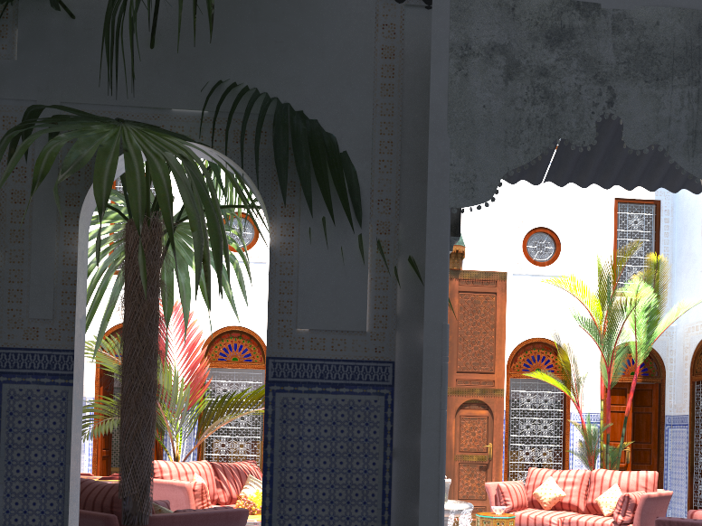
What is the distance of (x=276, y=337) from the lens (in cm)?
289

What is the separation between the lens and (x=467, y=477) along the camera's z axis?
7.36m

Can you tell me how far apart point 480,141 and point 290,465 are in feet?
4.27

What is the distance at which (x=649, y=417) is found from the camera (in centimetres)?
779

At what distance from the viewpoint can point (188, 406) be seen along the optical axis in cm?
638

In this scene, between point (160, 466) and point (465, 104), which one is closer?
point (465, 104)

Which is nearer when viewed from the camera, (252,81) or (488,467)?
(252,81)

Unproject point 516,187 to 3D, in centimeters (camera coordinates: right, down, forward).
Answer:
(161, -71, 805)

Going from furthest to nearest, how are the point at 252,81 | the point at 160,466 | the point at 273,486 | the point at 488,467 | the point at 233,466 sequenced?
1. the point at 488,467
2. the point at 233,466
3. the point at 160,466
4. the point at 252,81
5. the point at 273,486

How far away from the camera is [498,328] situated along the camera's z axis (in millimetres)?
7674

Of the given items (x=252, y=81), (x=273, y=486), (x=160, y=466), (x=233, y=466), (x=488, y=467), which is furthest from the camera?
(x=488, y=467)

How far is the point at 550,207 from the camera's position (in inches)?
317

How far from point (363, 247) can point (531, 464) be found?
737 centimetres

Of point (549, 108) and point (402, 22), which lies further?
point (402, 22)

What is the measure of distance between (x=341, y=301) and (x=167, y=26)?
46.3 inches

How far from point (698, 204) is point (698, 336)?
1.25 m

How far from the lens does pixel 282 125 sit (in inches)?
116

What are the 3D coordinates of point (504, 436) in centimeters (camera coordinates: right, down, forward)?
(149, 166, 752)

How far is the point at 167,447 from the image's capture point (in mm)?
7180

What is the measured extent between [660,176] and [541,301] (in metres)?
4.07

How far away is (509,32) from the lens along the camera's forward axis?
9.50ft

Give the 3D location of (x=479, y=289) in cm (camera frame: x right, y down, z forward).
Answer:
(123, 26, 773)

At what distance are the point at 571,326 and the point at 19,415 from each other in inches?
239
